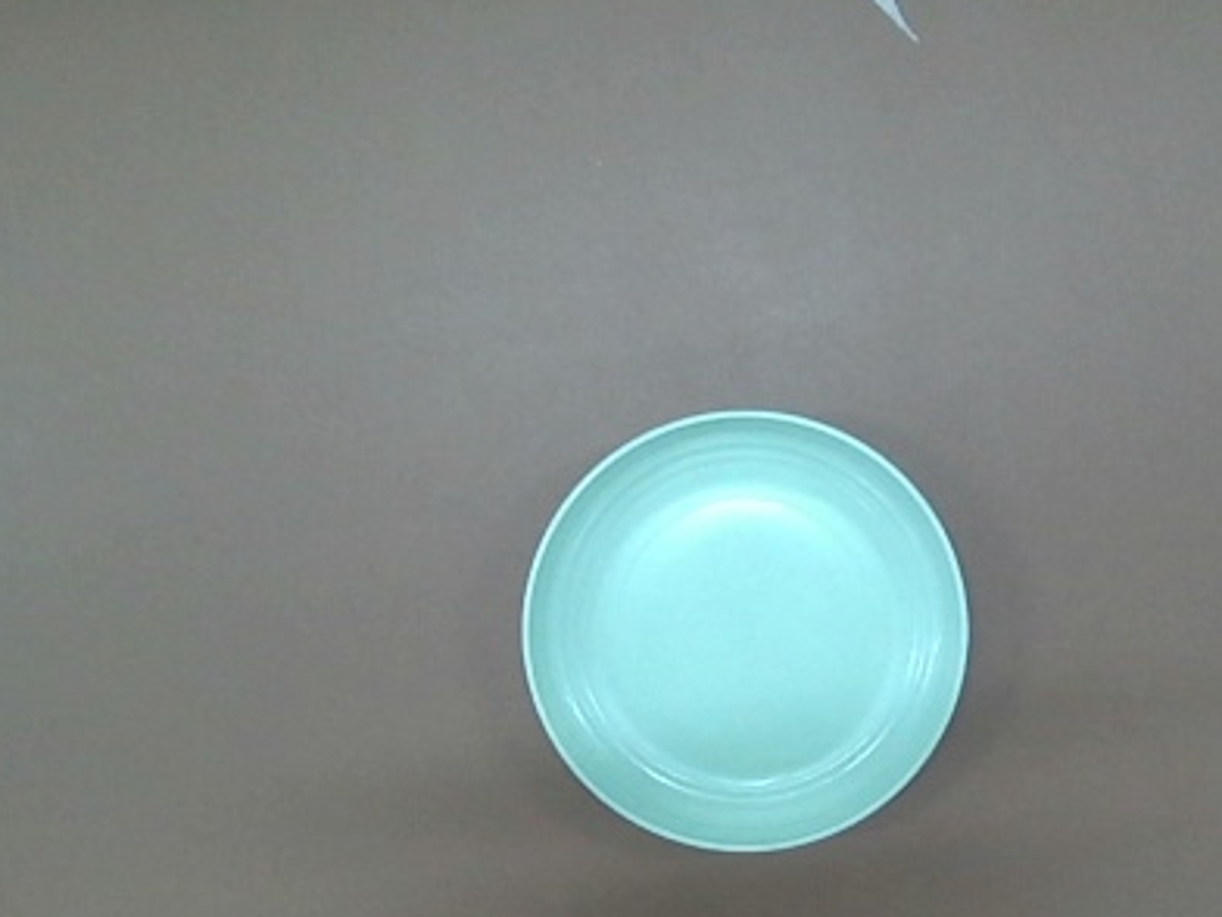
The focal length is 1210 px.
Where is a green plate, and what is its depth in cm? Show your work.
Pixel: (743, 597)
Endpoints: (525, 631), (967, 631)
Size in the image = 967 - 525 = 442 px
True size ≈ 19.6 cm
Distance = focal length * true size / size in the image = 1210 * 19.6 / 442 = 53.7 cm
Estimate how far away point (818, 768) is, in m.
0.556
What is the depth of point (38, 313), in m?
0.544
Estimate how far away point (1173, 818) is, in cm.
57.0
